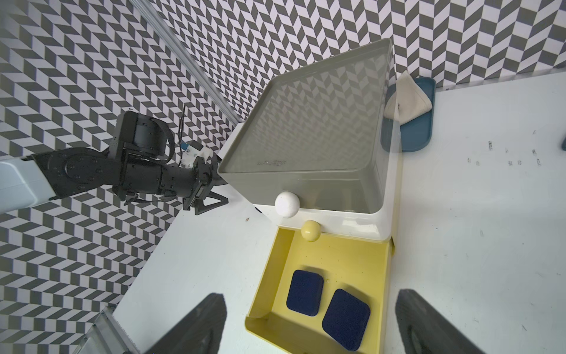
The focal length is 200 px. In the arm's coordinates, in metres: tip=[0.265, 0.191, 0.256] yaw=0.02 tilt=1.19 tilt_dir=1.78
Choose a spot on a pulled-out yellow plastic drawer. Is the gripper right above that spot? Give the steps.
Pulled-out yellow plastic drawer: pixel (350, 262)
Going straight down, the gripper lands at: (373, 338)
Offset right in the picture ≈ -0.013 m
Offset up in the picture ≈ 0.095 m
Picture right, in the arm's axes = (cos(yaw), sin(yaw)) = (cos(0.02), sin(0.02)) = (1.000, 0.020)
Picture up, in the arm's axes = (-sin(yaw), cos(yaw)) = (-0.020, 1.000)
Move = offset right * picture right + offset up * picture up = -0.013 * (1.000, 0.020) + 0.095 * (-0.020, 1.000) = (-0.015, 0.095) m
Goal = tip + move = (0.265, 0.191) + (-0.015, 0.095) = (0.250, 0.286) m
Distance to move = sqrt((-0.015)^2 + 0.095^2) = 0.096 m
Lined up (within 0.02 m)? 0.096 >= 0.02, so no
